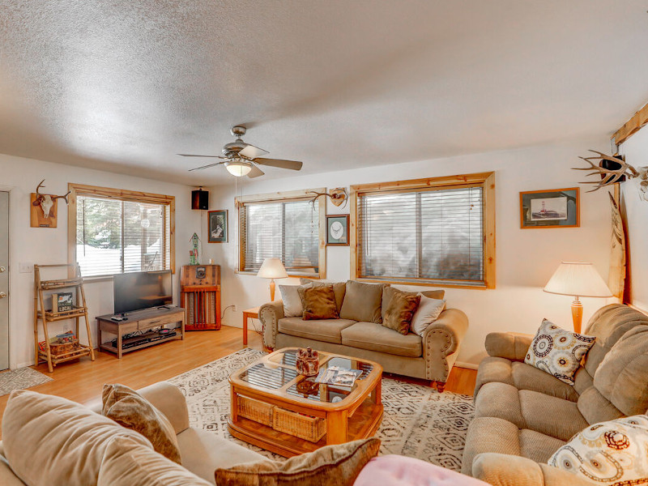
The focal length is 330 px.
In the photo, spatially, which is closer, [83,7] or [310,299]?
[83,7]

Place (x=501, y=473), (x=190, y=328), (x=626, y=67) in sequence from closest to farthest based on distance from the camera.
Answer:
(x=501, y=473) < (x=626, y=67) < (x=190, y=328)

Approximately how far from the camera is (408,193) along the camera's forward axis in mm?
4277

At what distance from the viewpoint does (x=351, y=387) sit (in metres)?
2.40

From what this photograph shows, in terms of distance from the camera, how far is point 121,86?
2113mm

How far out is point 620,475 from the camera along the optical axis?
962 millimetres

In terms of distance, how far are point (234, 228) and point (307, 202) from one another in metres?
1.51

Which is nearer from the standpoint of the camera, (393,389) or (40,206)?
(393,389)

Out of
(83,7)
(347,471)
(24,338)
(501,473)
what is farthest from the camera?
(24,338)

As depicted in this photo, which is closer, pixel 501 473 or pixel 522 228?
pixel 501 473

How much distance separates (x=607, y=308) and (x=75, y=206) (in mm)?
5820

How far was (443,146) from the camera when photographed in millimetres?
3510

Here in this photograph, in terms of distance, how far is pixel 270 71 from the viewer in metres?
1.96

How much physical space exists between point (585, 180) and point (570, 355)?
1970 millimetres

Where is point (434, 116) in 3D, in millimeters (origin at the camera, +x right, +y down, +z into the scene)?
(904, -1037, 2686)

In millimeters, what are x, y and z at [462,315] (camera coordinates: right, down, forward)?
(1542, 805, 3645)

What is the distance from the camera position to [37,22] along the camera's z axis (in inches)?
59.3

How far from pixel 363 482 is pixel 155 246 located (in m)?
5.48

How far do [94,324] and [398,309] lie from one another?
4107 mm

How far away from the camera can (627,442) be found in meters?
1.01

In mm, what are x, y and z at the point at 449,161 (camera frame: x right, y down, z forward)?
(1519, -982, 3959)

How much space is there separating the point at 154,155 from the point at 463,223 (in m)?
3.71

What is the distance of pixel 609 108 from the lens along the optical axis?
2518 mm
